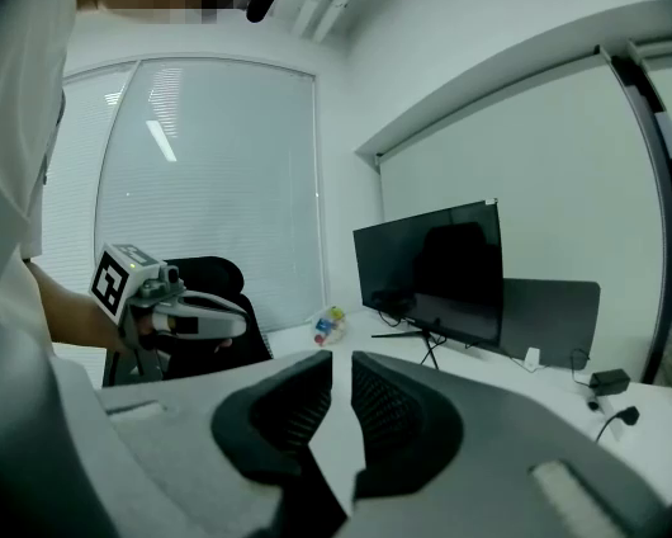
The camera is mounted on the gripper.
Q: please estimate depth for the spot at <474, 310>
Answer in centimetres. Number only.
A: 43.4
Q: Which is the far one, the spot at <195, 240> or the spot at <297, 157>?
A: spot at <297, 157>
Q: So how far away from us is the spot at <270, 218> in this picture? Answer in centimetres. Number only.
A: 97.2
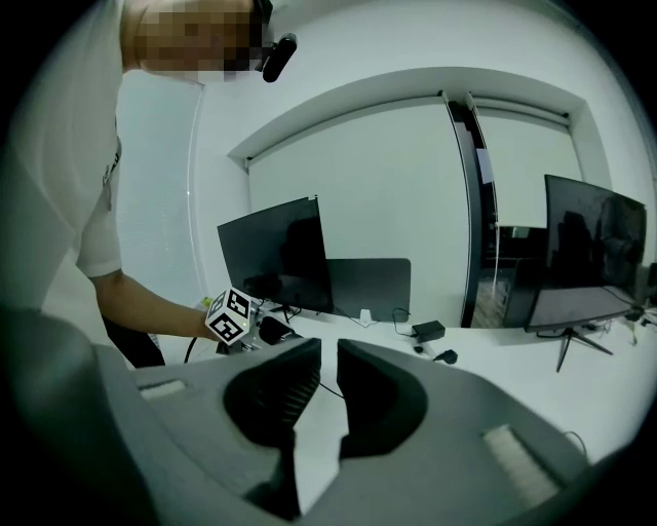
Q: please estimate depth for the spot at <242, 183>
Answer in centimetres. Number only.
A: 101.6
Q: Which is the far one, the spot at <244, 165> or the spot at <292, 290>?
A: spot at <244, 165>
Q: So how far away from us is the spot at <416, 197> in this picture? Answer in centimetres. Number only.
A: 59.1
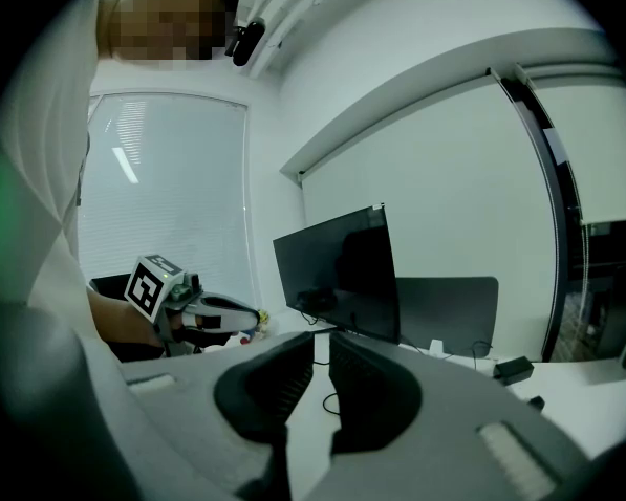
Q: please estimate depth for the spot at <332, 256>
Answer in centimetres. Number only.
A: 48.9
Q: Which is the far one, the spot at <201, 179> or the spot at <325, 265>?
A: spot at <201, 179>
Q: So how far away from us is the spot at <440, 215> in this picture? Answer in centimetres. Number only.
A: 49.6
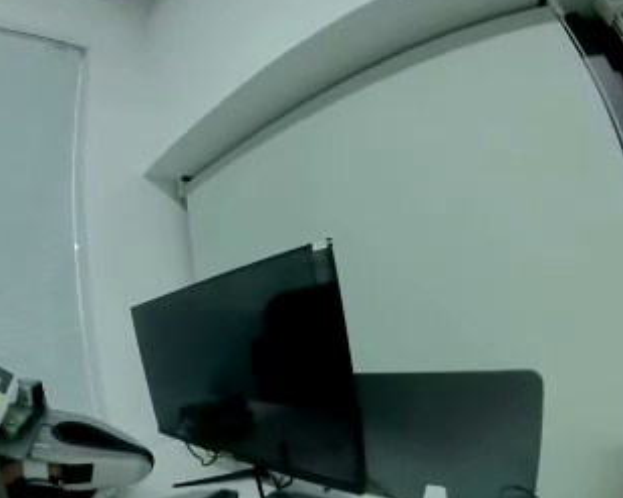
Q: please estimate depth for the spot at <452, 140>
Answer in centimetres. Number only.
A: 69.2
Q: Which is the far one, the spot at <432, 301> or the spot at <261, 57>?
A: spot at <261, 57>
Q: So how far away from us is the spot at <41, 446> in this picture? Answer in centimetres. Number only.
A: 13.6
